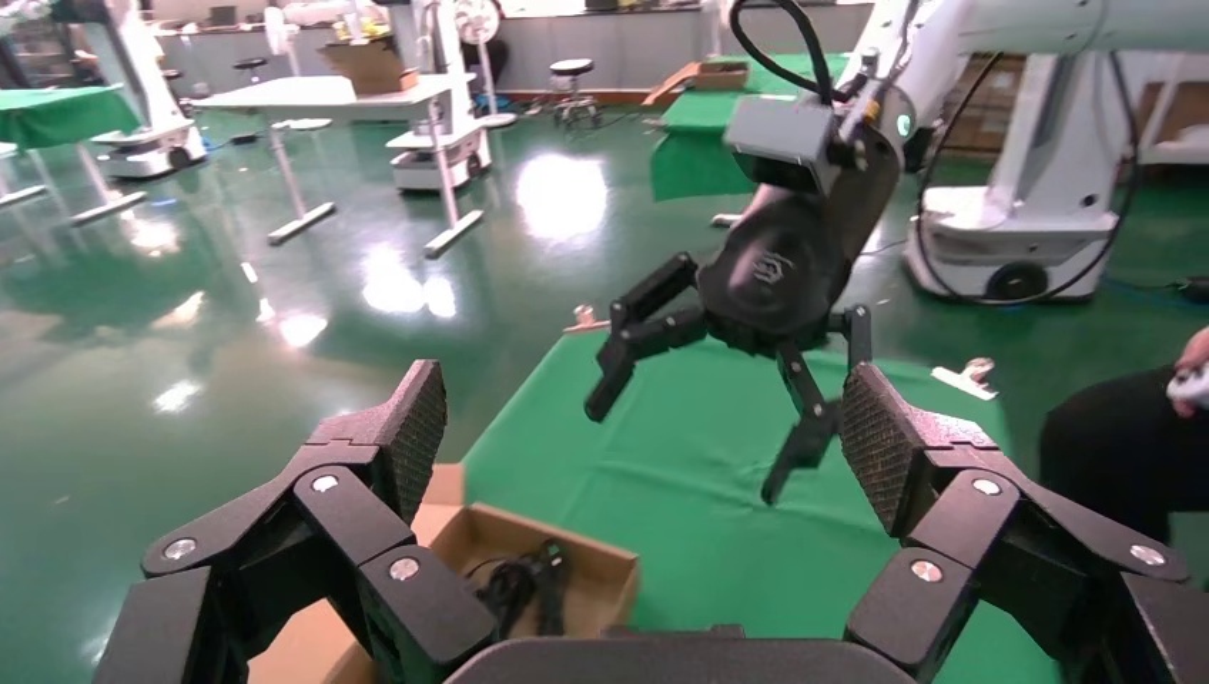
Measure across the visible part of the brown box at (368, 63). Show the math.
Actual span ≈ 22.2 cm
Edge pixels: (367, 43), (372, 94)
Apparent span = √((372 − 367)² + (94 − 43)²) = 51 px
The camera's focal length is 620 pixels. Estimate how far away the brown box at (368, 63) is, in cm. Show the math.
Depth = focal length × actual span / apparent span = 620 × 22.2 / 51 = 269.9 cm
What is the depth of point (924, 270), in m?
2.47
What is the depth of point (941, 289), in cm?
244.2
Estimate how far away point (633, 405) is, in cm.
79.4
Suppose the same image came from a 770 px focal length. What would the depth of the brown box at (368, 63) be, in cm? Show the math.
Depth = focal length × actual span / apparent span = 770 × 22.2 / 51 = 335.2 cm
